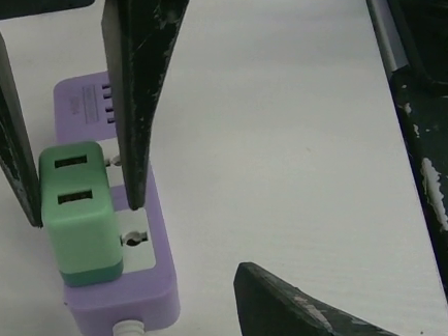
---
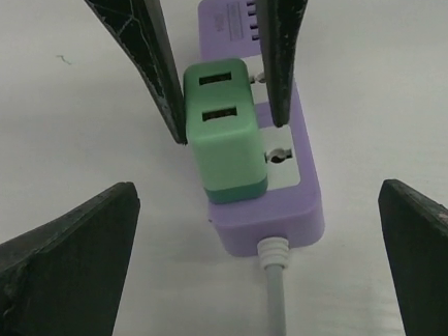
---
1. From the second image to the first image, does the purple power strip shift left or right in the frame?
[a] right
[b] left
b
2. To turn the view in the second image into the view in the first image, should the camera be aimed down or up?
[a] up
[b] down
a
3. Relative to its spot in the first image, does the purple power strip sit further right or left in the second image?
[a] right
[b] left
a
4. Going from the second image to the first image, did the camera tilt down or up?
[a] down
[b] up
b
